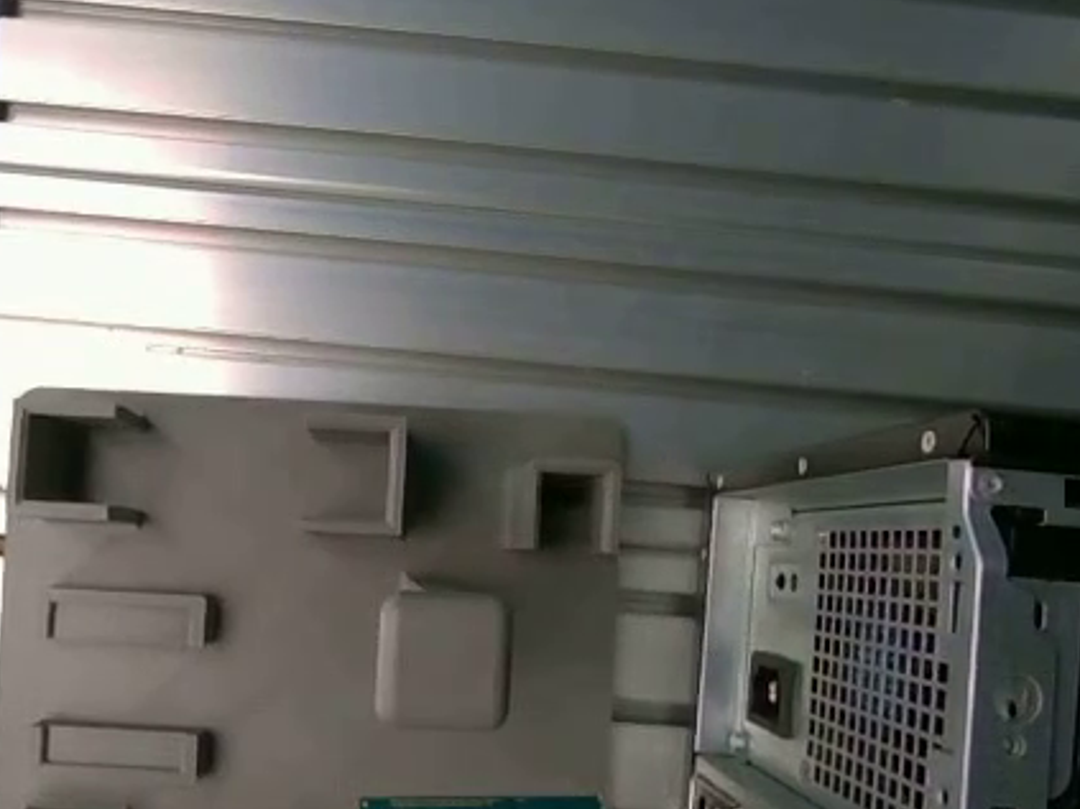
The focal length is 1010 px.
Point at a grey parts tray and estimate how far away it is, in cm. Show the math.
Pixel: (284, 611)
Edge pixels: (1, 680), (608, 709)
Size in pixels = sqrt((608 - 1)^2 + (709 - 680)^2) = 608 px
Actual size: about 21.6 cm
Depth = focal length * actual size / size in pixels = 1010 * 21.6 / 608 = 35.9 cm
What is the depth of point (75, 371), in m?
0.37
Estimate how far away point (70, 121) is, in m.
0.37
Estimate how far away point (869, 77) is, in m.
0.38
